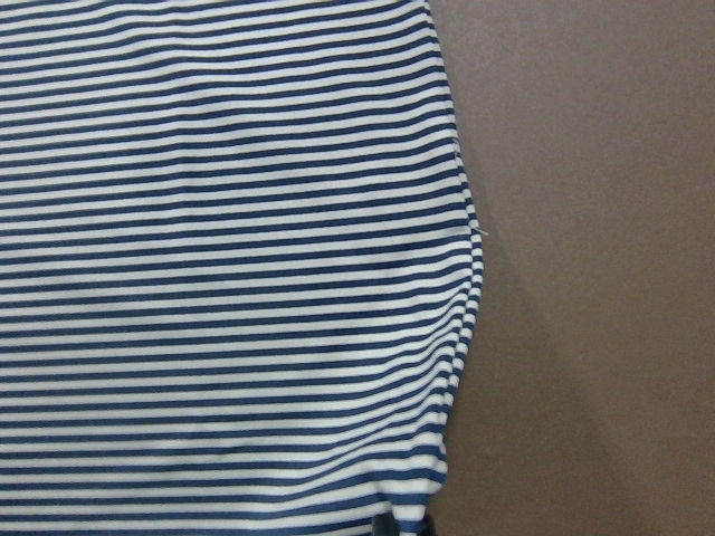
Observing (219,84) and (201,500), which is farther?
(219,84)

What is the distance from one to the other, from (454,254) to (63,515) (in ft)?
0.626

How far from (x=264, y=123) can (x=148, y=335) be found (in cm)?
10.2

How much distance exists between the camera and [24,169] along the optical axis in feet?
0.746

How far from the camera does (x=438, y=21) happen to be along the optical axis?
217mm

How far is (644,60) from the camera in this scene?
0.208 meters

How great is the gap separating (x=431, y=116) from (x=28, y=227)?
0.180 m

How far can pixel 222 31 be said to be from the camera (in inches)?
9.11

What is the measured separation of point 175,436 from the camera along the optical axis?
20.9cm

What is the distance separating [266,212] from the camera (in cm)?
21.5

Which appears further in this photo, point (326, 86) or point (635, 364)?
point (326, 86)

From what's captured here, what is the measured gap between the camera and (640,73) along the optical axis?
20.8 centimetres

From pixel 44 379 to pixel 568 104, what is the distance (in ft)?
0.801

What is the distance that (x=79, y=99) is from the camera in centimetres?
23.2

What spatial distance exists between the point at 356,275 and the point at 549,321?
0.077 meters

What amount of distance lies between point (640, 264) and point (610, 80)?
0.246 ft

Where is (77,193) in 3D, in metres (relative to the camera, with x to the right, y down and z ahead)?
(-0.122, -0.032, 0.225)

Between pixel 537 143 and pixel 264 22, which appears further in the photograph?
pixel 264 22

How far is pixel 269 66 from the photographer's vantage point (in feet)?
0.747

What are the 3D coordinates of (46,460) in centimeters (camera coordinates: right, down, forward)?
(-12.9, 8.0, 21.2)

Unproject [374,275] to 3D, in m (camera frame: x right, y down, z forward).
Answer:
(0.006, 0.004, 0.208)
